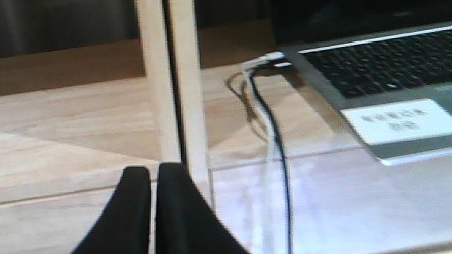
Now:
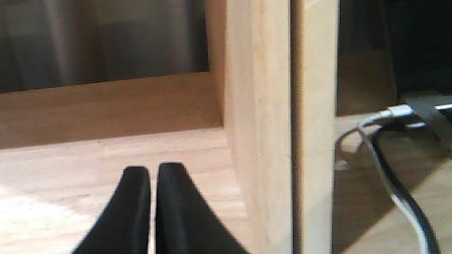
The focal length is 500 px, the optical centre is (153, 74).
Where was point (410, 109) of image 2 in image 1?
[282, 54]
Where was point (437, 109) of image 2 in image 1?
[300, 53]
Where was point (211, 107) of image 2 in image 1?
[138, 64]
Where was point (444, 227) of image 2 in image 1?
[289, 125]
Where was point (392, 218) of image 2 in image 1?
[257, 122]
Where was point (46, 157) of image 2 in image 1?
[1, 104]
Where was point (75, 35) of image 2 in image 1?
[26, 15]
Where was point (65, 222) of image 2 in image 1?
[17, 142]
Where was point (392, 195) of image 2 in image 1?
[256, 107]
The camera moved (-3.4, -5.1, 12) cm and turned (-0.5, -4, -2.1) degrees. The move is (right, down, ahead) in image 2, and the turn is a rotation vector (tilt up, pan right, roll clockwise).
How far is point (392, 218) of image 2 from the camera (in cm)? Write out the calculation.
Same point in image 1: (257, 122)
Lens distortion: small
Corrected for the turn = (257, 122) rotated by (0.5, 4, 2.1) degrees = (292, 123)
Parallax in x = 292 - 392 = -100 px
Pixels from centre = 292 - 153 = 139 px
Depth = (focal length * move right - pixels from centre * move ahead) / parallax = (500 * (-3.4) - 139 * 12) / (-100) = (-1700 - 1668) / (-100) = -3368 / (-100) = 33.7 cm
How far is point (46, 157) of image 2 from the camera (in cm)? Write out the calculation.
Same point in image 1: (1, 104)
Lens distortion: small
Corrected for the turn = (1, 104) rotated by (0.5, 4, 2.1) degrees = (38, 94)
Parallax in y = 94 - 157 = -63 px
Pixels from centre = 94 - 74 = 20 px
Depth = (focal length * move down - pixels from centre * move ahead) / parallax = (500 * (-5.1) - 20 * 12) / (-63) = (-2550 - 240) / (-63) = -2790 / (-63) = 44.3 cm
